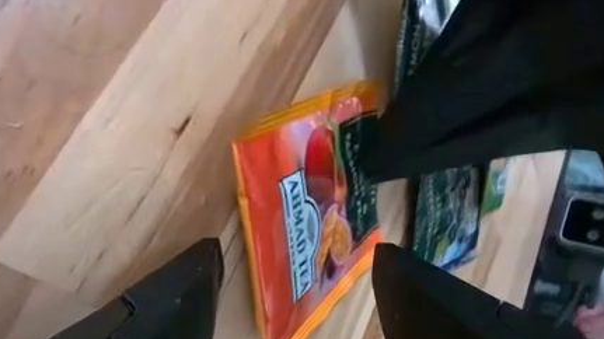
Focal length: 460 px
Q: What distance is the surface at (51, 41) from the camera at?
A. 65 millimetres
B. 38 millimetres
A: A
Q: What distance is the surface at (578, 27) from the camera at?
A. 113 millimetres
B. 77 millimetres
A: A
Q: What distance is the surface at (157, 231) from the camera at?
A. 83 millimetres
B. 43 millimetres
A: A
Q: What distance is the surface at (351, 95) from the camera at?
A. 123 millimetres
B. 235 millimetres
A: A
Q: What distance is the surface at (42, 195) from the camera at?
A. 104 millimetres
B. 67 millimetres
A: B
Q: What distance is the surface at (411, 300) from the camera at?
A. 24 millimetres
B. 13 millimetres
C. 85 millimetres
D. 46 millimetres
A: C
